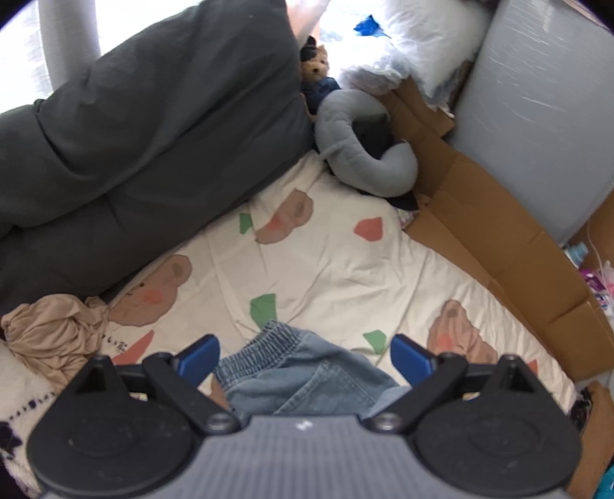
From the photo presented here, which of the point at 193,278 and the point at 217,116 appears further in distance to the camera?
the point at 193,278

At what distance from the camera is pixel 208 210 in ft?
1.812

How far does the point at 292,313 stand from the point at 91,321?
1.289 feet

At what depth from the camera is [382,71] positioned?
0.533 meters

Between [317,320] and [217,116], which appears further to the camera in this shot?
[317,320]

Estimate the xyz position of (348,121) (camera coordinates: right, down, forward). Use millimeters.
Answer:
(96, -333, 569)

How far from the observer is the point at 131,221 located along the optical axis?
0.442 metres

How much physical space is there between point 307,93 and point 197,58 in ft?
1.109

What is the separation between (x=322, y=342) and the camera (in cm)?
43.4

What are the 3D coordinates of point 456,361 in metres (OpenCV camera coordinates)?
(0.053, 0.032, 0.085)

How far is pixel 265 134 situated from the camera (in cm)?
52.8

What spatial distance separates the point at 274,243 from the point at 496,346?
0.573m

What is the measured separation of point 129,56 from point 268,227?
454 mm

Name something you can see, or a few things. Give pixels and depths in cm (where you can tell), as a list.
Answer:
- grey neck pillow [361, 154]: 56.6 cm
- tan crumpled garment [50, 338]
- small teddy bear [317, 69]: 54.9 cm
- dark grey duvet [134, 134]: 35.6 cm

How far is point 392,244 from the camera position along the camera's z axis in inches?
24.50

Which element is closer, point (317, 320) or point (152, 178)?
point (152, 178)

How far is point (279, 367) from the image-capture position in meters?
0.417

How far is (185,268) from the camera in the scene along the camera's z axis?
54.5 centimetres
